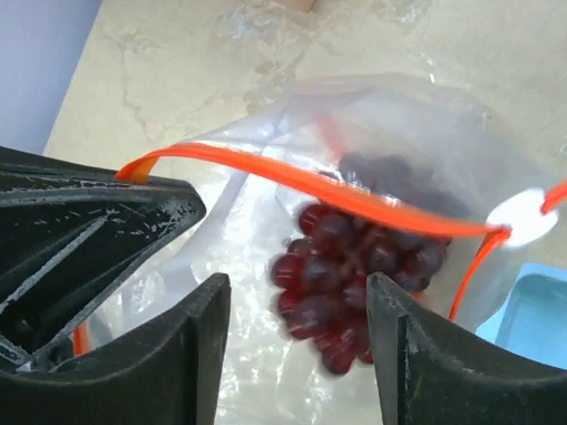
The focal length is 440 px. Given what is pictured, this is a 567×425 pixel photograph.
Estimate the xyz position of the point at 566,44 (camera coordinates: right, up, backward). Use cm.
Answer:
(19.0, 11.3, -28.9)

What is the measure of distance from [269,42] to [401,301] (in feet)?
1.170

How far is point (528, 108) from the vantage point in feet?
0.976

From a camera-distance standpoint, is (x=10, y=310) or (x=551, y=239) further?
(x=551, y=239)

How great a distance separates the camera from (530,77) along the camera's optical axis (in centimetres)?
29.9

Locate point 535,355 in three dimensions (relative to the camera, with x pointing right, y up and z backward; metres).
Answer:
(0.167, -0.094, -0.276)

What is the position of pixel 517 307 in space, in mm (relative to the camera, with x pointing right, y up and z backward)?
(157, -64, -284)

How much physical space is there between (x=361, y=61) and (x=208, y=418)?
32.6 centimetres

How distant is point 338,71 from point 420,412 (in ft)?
1.120

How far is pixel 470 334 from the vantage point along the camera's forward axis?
89 millimetres

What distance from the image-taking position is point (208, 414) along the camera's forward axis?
10.1 centimetres

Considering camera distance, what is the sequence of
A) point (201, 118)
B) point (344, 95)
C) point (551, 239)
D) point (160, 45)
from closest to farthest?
point (551, 239), point (344, 95), point (201, 118), point (160, 45)

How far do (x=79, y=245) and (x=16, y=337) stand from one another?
1.39 inches

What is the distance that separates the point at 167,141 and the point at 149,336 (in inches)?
15.87

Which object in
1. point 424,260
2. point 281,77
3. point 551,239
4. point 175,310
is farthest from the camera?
point 281,77

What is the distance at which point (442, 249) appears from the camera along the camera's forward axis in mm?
200

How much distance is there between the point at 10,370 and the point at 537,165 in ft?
1.027

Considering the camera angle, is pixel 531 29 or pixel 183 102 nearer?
pixel 531 29

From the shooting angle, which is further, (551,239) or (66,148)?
(66,148)

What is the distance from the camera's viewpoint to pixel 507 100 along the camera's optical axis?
0.305 m

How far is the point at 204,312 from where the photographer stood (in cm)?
10.6

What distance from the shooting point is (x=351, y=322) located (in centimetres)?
20.4

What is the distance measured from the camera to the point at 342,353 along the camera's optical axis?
201 mm
